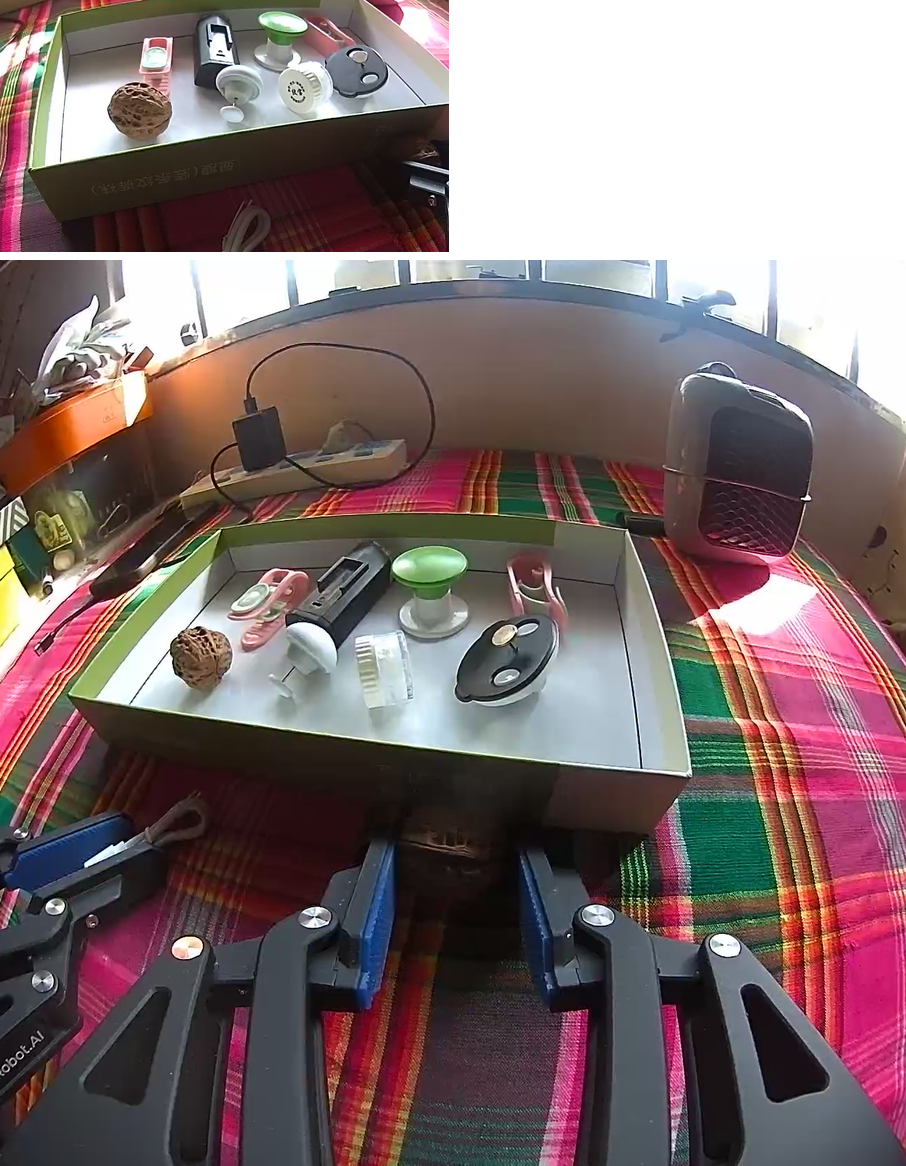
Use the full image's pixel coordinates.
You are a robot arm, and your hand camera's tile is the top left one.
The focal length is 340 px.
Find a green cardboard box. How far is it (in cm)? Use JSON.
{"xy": [168, 172], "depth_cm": 13.2}
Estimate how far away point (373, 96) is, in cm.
20.7
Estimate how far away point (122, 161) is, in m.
0.12
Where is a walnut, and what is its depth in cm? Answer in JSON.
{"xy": [140, 110], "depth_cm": 15.1}
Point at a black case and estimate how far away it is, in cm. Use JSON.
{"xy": [216, 51], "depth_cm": 19.2}
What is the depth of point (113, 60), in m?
0.22
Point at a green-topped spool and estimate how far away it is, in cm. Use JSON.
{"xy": [281, 37], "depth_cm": 20.1}
